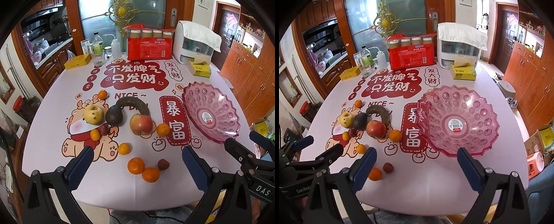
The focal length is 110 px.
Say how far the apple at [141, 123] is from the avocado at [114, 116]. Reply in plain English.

Taking depth into account, the apple at [141, 123] and the avocado at [114, 116] are 9 centimeters apart.

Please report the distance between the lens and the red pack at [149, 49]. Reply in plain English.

From where the picture was taken, the red pack at [149, 49] is about 53 centimeters away.

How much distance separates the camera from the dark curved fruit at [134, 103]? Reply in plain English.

From the viewpoint of this photo, the dark curved fruit at [134, 103] is 37 centimeters away.

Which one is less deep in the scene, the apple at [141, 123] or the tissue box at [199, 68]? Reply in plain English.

Between the apple at [141, 123] and the tissue box at [199, 68], the one closer to the camera is the apple.

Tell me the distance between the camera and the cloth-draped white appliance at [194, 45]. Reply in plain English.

In this image, the depth of the cloth-draped white appliance at [194, 45] is roughly 45 centimeters.

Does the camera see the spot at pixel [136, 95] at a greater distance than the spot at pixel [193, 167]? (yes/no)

yes

